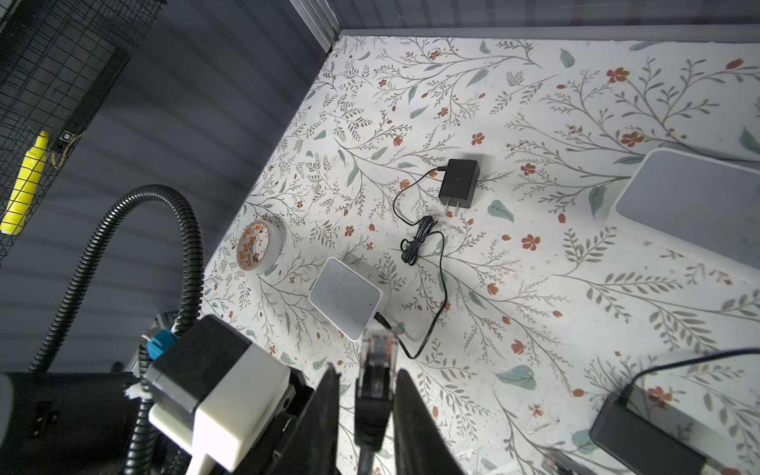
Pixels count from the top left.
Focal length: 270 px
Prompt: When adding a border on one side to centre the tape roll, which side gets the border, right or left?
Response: left

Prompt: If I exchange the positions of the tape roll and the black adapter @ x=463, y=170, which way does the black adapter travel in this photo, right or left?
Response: left

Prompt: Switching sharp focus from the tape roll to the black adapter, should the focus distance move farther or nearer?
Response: nearer

